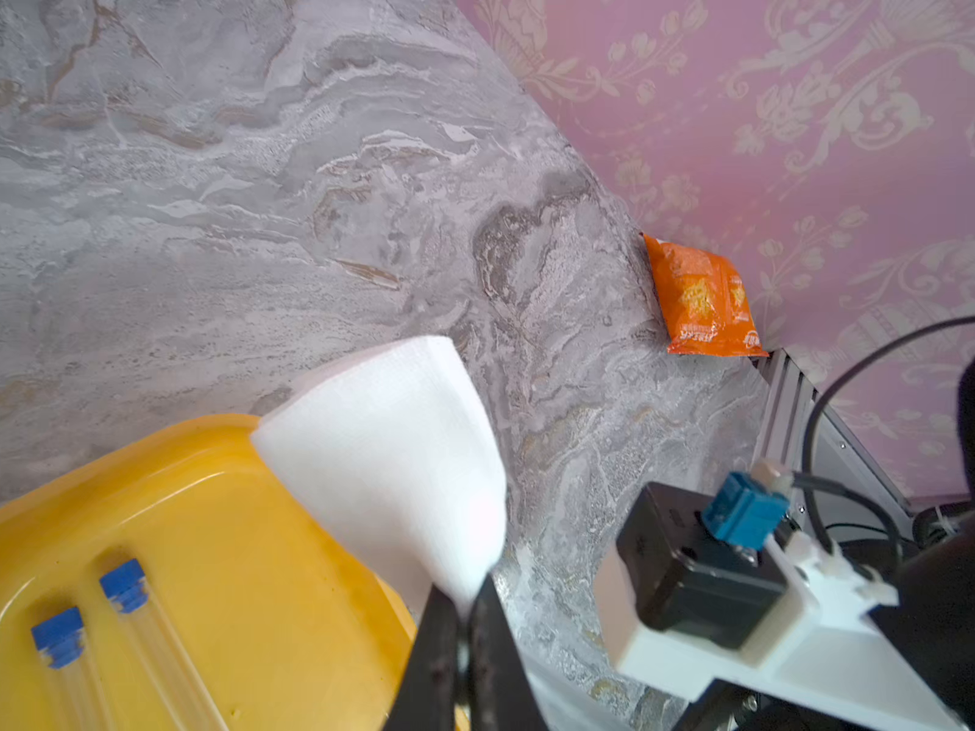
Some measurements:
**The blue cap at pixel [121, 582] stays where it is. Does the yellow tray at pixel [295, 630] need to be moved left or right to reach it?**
left

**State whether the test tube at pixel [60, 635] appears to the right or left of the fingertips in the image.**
left

